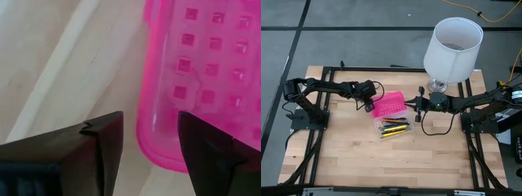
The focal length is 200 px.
For the fingers to line up with the pink lid at <236, 59>, the hand should shift 6.0 centimeters right.
Only counting the approach direction, the pink lid at <236, 59> is forward of the fingertip plane by 3.0 centimeters.
The up/down move of the end effector in its own frame that lines it up with the pink lid at <236, 59> is 2.7 centimeters up.
